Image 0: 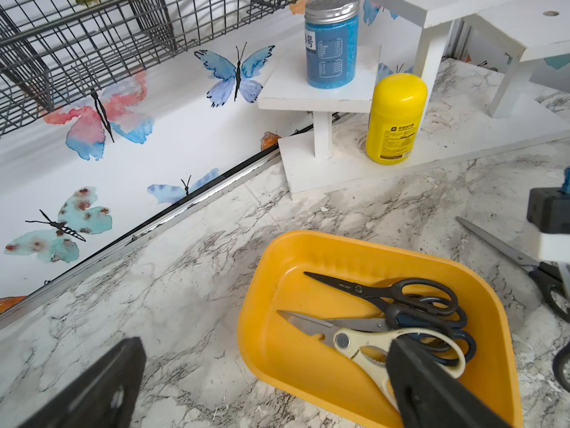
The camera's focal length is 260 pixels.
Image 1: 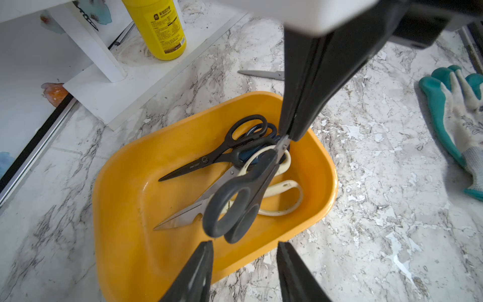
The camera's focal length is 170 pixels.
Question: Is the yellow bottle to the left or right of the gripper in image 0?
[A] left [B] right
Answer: [B] right

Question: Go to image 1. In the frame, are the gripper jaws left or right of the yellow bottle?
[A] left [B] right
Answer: [B] right

